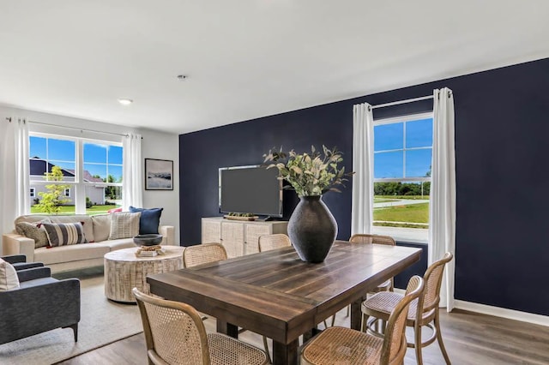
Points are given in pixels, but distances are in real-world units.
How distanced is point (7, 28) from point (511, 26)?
3.84 meters

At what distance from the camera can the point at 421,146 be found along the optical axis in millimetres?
3857

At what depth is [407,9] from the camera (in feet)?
7.27

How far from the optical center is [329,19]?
2.34 metres

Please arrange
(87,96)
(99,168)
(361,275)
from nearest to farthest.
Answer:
(361,275) < (87,96) < (99,168)

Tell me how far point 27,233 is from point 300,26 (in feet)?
14.4

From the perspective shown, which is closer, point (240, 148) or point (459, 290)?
point (459, 290)

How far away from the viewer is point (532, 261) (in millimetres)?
3027

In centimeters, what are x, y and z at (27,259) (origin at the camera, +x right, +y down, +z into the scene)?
(-307, 95, 397)

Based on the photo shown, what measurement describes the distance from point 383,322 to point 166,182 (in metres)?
5.34

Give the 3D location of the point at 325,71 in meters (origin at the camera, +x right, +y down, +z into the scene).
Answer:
(0.54, -1.17, 3.38)

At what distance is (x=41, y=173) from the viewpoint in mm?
5047

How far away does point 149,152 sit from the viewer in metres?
6.33

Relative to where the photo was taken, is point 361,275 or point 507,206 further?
point 507,206

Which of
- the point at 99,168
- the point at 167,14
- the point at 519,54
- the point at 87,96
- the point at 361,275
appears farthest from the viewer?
the point at 99,168

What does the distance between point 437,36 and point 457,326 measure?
255 cm

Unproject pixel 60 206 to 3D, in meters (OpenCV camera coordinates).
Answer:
(-3.47, 0.38, 5.20)

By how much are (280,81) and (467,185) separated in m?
2.32

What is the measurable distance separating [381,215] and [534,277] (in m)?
1.65

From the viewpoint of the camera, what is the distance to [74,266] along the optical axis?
171 inches

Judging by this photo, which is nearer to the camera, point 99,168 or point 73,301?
point 73,301

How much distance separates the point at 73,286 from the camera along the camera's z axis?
8.34ft

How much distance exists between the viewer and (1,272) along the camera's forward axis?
2.19m
